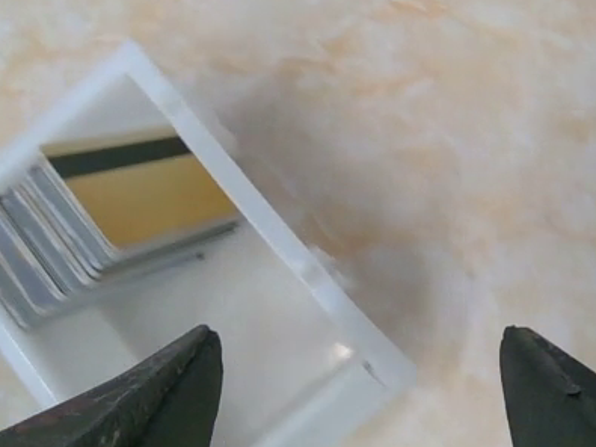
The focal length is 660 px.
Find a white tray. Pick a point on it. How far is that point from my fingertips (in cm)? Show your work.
Where the fingertips would meet: at (363, 337), depth ≈ 14.9 cm
White tray: at (249, 292), depth ≈ 32.9 cm
Forward = object depth - fingertip depth = 32.9 - 14.9 = 18.0 cm
Right of the fingertips ≈ -6.2 cm
Down from the fingertips ≈ 0.2 cm
Distance = sqrt(forward^2 + right^2 + down^2) = sqrt(18.0^2 + (-6.2)^2 + 0.2^2) = 19.0 cm
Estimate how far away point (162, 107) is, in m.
0.261
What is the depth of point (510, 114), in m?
0.328
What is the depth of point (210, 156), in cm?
25.6
